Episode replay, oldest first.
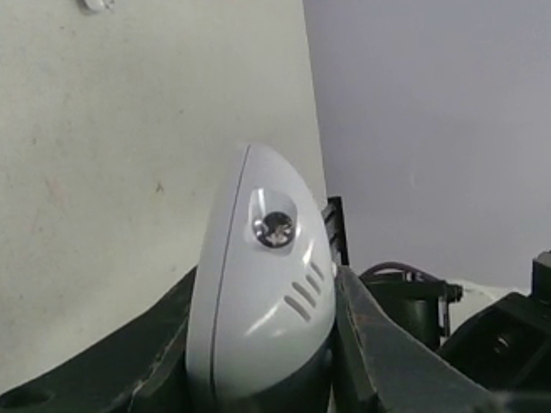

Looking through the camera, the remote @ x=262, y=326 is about 90 mm away.
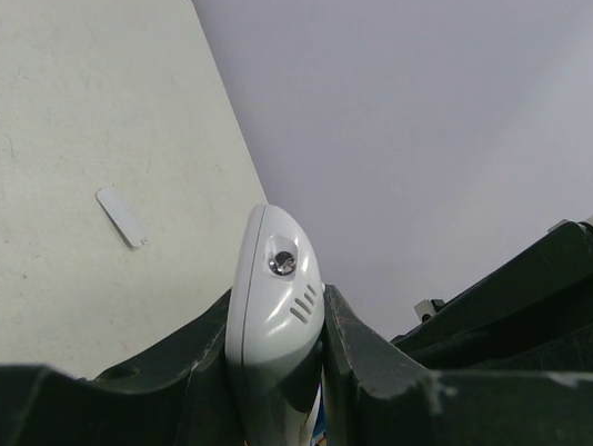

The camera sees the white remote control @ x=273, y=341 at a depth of 88 mm.
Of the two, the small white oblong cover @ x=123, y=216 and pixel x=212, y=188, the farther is pixel x=212, y=188.
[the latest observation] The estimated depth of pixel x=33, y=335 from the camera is 272 mm.
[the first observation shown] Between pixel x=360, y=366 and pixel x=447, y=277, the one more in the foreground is pixel x=360, y=366.
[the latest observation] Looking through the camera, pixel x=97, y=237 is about 363 mm away.
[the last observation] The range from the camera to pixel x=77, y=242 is 340 mm.
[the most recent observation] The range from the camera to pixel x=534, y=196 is 765 mm.
